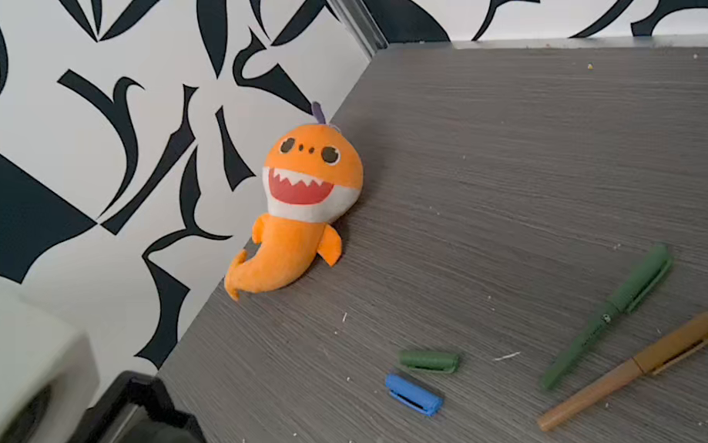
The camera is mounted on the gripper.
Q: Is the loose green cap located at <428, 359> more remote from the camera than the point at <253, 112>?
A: no
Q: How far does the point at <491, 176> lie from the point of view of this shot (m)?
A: Its depth is about 0.547 metres.
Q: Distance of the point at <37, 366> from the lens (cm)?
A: The point at <37, 366> sits about 8.7 centimetres away.
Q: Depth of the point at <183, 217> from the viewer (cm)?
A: It's roughly 75.5 centimetres from the lens.
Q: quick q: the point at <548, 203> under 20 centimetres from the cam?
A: no
